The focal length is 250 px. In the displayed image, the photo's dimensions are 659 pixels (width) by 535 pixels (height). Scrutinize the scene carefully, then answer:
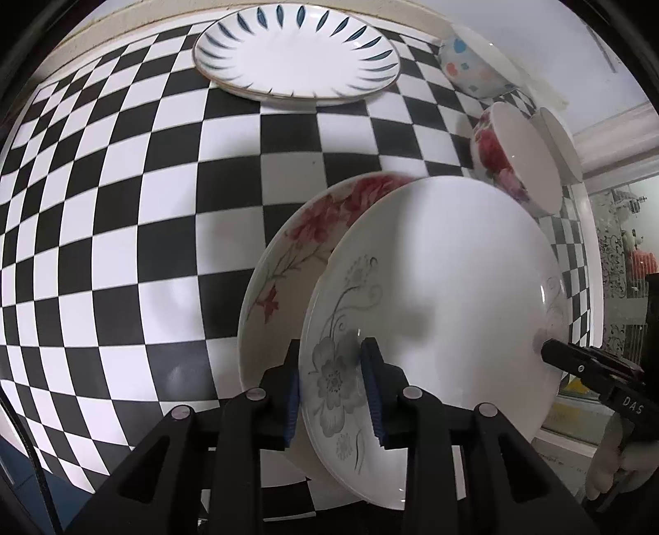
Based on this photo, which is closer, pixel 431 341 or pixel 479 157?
pixel 431 341

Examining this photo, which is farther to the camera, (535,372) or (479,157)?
(479,157)

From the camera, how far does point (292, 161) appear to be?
15.4cm

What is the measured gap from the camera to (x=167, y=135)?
0.133 meters

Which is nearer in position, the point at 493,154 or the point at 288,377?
the point at 288,377

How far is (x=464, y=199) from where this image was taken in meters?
0.130

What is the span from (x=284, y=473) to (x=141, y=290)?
155mm

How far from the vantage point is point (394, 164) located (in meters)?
0.173

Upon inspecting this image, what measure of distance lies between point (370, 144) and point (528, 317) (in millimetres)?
179

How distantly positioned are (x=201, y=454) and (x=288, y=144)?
17.8 cm

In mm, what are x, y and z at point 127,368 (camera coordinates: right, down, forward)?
(-133, 59, 117)

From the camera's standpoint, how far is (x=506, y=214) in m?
0.136

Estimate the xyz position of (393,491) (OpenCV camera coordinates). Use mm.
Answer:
(35, 120, 102)

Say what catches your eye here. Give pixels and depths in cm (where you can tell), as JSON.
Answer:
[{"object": "spotted bowl", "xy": [474, 66]}, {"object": "checkered bench", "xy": [124, 247], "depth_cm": 12.2}]

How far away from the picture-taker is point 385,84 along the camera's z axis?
0.511ft

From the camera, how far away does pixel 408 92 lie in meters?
0.187

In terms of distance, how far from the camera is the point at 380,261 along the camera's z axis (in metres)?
0.125

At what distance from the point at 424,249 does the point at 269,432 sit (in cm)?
11.7
